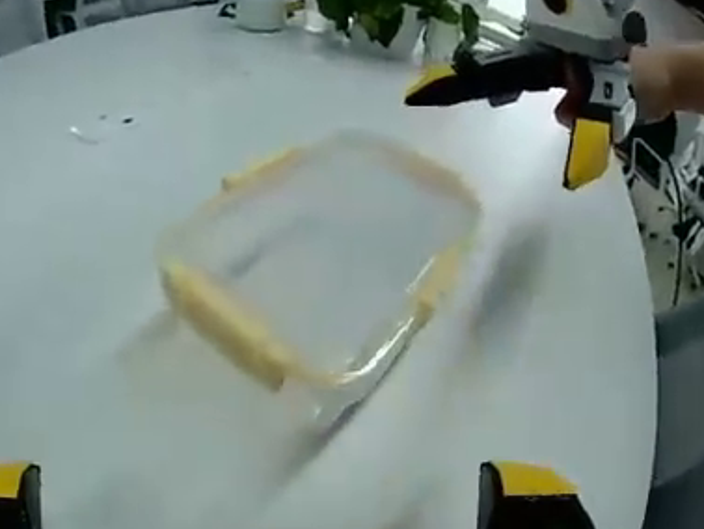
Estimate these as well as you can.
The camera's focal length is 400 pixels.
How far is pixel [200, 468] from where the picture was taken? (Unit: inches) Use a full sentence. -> The distance between the lens and pixel [200, 468] is 6.0 inches.
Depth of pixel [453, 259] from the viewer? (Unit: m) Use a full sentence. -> Looking through the camera, pixel [453, 259] is about 0.184 metres away.
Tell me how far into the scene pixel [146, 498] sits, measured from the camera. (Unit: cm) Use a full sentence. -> Pixel [146, 498] is at a depth of 13.5 centimetres.
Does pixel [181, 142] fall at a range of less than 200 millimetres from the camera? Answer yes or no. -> No
